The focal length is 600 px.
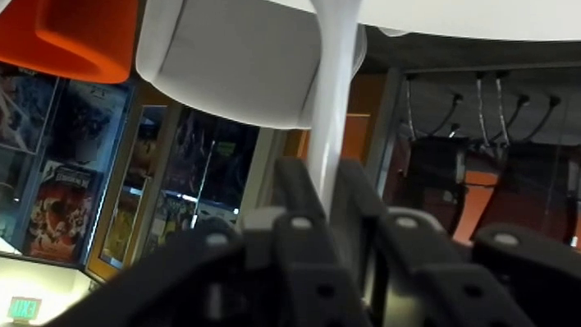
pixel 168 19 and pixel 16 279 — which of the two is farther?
pixel 16 279

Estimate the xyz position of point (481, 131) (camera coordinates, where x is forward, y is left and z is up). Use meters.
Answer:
(3.609, -1.068, 0.190)

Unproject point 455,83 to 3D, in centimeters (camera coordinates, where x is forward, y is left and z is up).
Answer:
(376.5, -97.5, 48.5)

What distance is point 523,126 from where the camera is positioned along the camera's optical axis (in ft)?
11.329

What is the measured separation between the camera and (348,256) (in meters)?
0.151

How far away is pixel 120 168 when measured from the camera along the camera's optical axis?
604.2cm

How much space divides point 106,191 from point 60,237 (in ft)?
2.214

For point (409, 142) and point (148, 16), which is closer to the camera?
point (148, 16)

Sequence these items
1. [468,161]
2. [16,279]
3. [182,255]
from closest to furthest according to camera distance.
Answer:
[182,255] < [468,161] < [16,279]

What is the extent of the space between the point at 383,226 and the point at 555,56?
3.368 m

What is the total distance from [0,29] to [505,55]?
2.550m

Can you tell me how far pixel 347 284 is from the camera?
103 millimetres

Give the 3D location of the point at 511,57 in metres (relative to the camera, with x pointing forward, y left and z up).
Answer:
(3.363, -1.155, 0.569)

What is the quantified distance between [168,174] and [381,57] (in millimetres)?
2349

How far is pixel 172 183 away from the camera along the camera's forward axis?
17.310ft

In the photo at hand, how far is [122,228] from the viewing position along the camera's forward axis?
18.949ft

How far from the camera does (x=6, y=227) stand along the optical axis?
584.5cm

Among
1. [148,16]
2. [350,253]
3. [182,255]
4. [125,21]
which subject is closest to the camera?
[182,255]

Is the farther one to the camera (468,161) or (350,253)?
(468,161)

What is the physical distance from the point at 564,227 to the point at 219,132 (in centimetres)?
285.6

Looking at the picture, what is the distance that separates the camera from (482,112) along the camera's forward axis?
3.609m

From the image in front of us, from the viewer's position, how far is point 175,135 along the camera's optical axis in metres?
5.309

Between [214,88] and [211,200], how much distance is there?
11.557 ft
